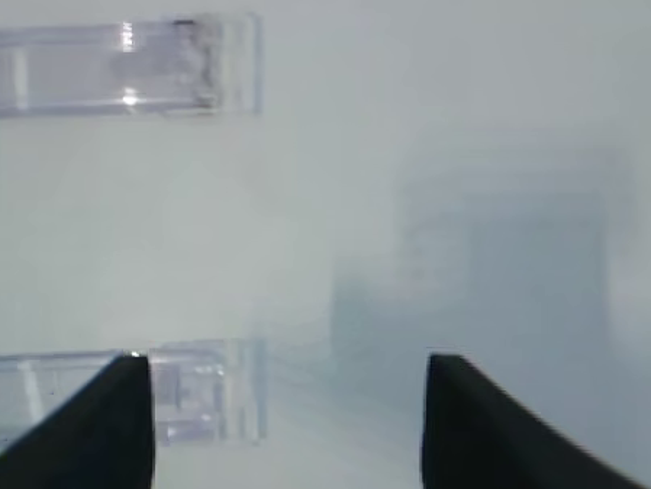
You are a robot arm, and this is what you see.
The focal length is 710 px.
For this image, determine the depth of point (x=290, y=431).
About 0.265 m.
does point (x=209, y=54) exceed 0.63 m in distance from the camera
no
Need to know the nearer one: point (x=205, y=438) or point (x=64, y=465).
It's point (x=64, y=465).
